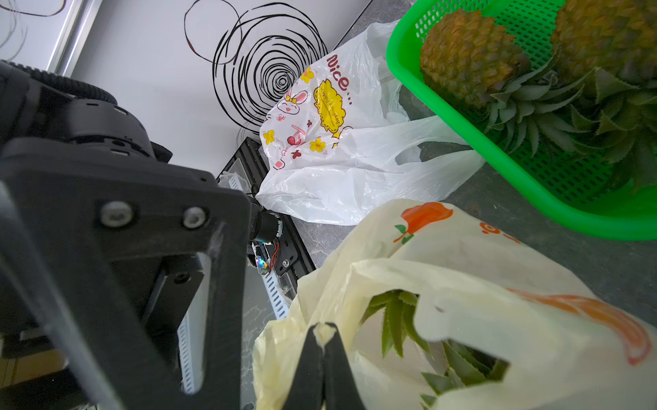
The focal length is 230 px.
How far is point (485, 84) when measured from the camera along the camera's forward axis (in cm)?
28.5

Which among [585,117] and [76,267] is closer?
[76,267]

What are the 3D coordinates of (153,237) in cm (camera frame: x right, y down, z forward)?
(-5.9, 1.0, 7.6)

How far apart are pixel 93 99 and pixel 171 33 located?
0.44m

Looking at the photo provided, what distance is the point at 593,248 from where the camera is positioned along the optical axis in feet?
0.86

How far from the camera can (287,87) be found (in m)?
0.65

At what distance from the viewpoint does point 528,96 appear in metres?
0.26

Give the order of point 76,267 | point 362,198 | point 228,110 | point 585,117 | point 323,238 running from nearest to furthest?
1. point 76,267
2. point 585,117
3. point 362,198
4. point 323,238
5. point 228,110

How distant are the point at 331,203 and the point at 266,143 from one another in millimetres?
207

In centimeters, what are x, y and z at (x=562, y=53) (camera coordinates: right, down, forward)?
(25.8, -15.6, 26.0)

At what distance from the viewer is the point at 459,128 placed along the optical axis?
10.73 inches

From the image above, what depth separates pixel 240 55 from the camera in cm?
54.7

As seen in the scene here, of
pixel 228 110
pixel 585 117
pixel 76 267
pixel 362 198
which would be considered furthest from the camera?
pixel 228 110

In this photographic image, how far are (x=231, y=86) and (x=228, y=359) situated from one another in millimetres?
649

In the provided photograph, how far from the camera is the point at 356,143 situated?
1.460 feet

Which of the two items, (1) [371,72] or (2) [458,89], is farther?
(1) [371,72]

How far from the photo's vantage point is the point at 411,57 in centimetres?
36.4

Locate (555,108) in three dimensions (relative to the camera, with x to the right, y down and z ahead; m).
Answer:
(0.233, -0.093, 0.243)

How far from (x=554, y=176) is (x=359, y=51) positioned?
1.147 feet

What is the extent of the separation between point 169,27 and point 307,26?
308 mm

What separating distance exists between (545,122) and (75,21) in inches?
27.89

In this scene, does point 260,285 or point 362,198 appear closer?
point 362,198

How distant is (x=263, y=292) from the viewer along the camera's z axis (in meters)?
0.52
